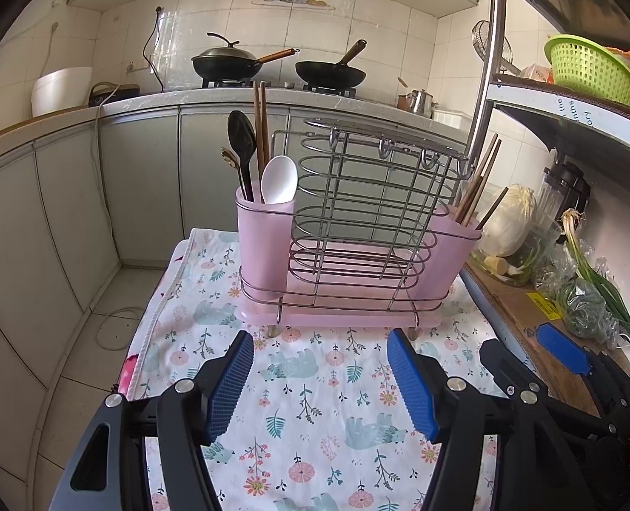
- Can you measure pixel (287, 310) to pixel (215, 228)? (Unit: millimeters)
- around 801 millimeters
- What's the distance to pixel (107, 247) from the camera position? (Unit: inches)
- around 35.2 inches
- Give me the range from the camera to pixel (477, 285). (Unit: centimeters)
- around 43.0 centimeters
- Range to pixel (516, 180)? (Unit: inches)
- around 27.5 inches
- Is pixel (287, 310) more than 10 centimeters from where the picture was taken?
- yes
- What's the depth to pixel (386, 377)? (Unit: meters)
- around 0.271 meters
